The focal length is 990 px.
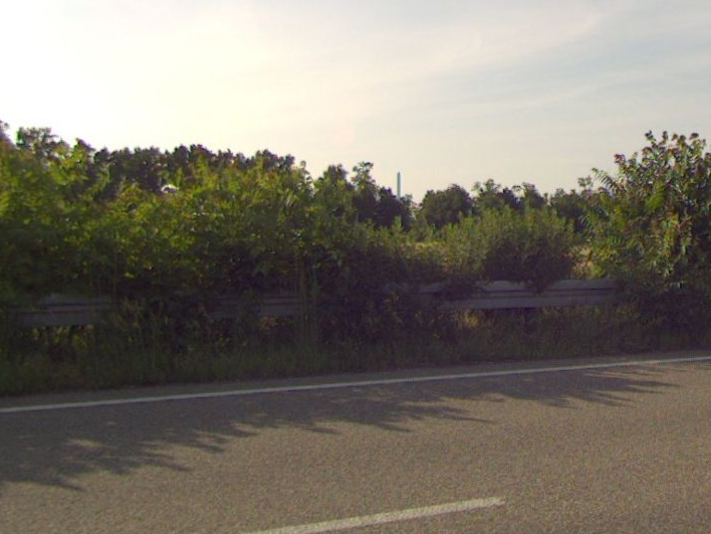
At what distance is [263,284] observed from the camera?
33.2 ft

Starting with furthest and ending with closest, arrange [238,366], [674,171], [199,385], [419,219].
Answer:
[674,171] > [419,219] > [238,366] > [199,385]

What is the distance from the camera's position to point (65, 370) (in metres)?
8.73

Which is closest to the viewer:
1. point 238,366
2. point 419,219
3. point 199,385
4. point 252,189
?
point 199,385

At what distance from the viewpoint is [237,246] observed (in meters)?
10.1

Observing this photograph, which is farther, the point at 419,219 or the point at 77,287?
the point at 419,219

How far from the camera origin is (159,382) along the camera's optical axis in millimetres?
8569

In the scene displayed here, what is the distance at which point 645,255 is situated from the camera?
10.8 m

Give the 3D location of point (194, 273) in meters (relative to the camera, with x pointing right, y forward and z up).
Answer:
(-1.53, 10.00, -0.04)

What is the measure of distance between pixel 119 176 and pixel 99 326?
1.32 m

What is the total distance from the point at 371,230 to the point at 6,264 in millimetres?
3549

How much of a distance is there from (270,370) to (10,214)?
2.67 meters

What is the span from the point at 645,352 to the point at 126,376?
16.6 feet

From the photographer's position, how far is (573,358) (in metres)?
9.68

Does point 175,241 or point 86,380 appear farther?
point 175,241

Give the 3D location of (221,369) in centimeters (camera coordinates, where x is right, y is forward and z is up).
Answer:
(-114, 899, -86)

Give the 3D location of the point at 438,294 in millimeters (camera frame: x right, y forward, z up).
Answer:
(927, 10915, -287)

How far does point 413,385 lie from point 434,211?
3238 millimetres

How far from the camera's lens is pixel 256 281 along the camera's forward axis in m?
10.1

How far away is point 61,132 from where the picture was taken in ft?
31.2

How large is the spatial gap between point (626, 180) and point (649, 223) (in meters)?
1.02

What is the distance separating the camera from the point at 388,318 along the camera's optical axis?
1048cm

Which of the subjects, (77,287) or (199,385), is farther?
(77,287)
